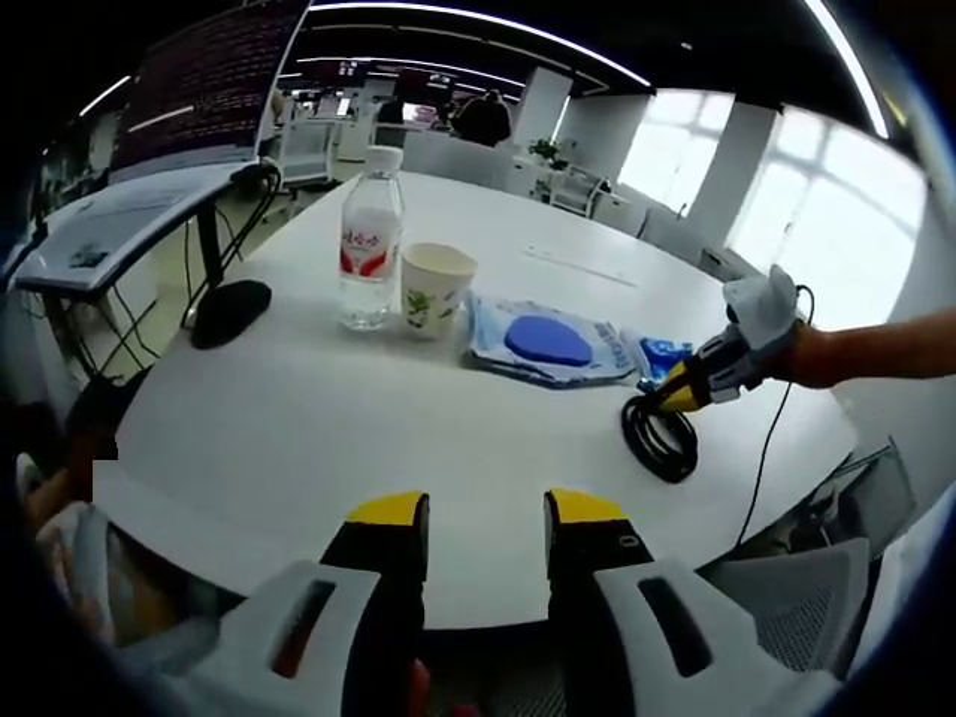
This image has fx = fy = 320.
Is it true that the blue disc is closer to the camera than the black mouse?
no
Should I tell a person facing the camera to turn to their left from the blue disc to find the black mouse?
no
Assuming the black mouse and the blue disc were identical in real size, which would cover more pixels, the blue disc or the black mouse?
the black mouse
To check whether a tray fits between them, you run a ruler from the blue disc toward the black mouse. Which way in the picture does it point, left or right?
left
